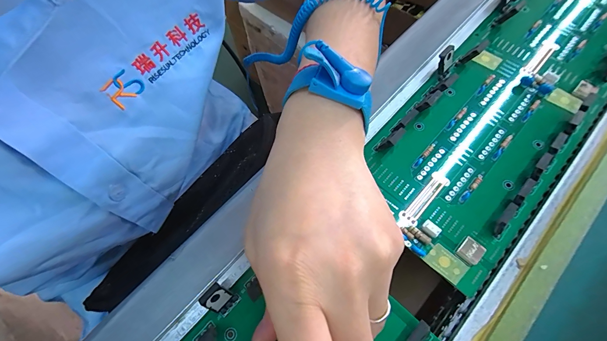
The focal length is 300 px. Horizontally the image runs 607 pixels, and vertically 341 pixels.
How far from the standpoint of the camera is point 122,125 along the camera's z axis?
20.2 cm

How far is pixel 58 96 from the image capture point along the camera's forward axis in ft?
0.576

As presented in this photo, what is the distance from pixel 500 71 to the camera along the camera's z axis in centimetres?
27.4

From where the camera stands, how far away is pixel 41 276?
0.928 ft

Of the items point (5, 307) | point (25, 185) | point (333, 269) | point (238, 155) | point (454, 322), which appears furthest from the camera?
point (5, 307)

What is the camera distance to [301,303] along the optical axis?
11.1cm

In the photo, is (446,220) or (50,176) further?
(446,220)

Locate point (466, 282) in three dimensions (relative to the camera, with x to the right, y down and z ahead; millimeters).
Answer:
(109, 75, 203)

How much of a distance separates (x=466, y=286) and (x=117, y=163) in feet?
0.811

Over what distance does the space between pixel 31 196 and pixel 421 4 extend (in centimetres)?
51.2

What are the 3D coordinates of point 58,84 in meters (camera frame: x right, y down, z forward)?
(-0.142, -0.050, 0.175)

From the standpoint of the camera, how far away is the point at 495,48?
0.286 m

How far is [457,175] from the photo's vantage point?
236 mm

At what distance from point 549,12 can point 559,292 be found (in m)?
0.268

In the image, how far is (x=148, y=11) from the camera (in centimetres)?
19.6

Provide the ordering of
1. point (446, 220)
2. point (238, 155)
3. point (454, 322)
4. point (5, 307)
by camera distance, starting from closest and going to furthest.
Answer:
point (454, 322) < point (446, 220) < point (238, 155) < point (5, 307)

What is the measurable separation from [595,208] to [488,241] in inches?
2.73

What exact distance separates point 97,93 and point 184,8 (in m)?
0.080

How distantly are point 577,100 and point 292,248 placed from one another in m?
0.284

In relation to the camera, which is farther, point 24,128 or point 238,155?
point 238,155

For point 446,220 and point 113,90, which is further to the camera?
point 446,220

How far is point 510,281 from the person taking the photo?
0.196 m

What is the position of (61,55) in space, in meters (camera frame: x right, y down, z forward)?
(-0.140, -0.066, 0.174)
